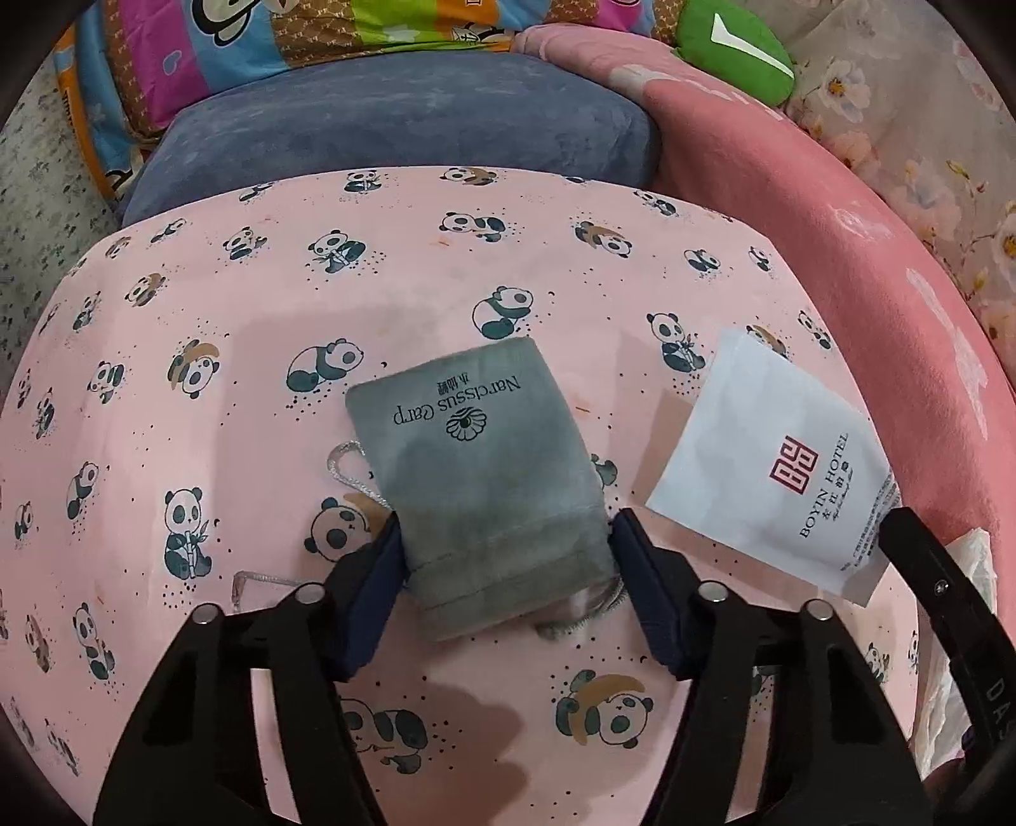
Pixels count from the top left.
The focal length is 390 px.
To fit around the grey velvet drawstring pouch, the fingers should spread 63 millimetres.
The grey velvet drawstring pouch is at a depth of 120 millimetres.
A straight line from the blue-grey cushion located at column 394, row 128 to the white Boyin Hotel packet located at column 769, row 470 would be 429 millimetres long.
The blue-grey cushion is at a depth of 315 millimetres.
